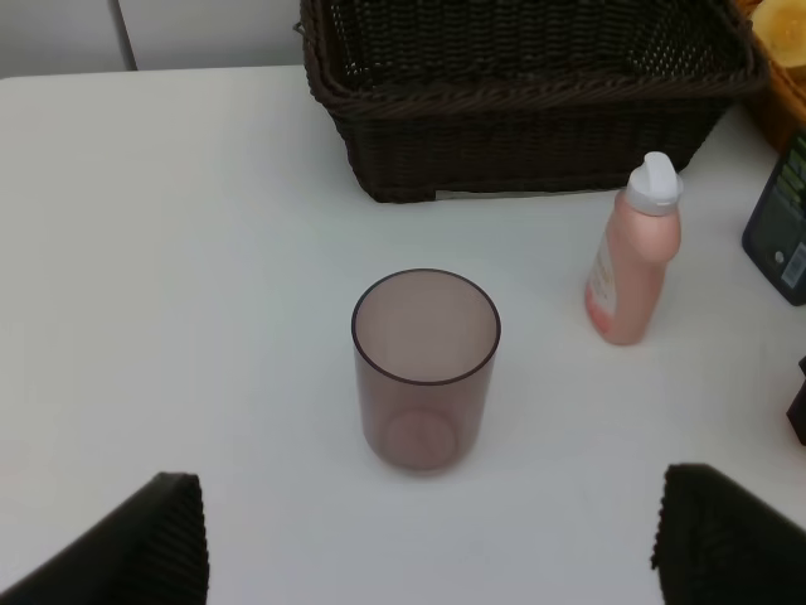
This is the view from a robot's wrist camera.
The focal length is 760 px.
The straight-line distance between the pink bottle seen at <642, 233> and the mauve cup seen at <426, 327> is 5.0 inches.
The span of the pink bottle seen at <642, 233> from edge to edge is 1.6 inches.
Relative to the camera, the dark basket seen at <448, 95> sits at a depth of 18.4 inches.
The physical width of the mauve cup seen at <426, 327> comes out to 2.5 inches.
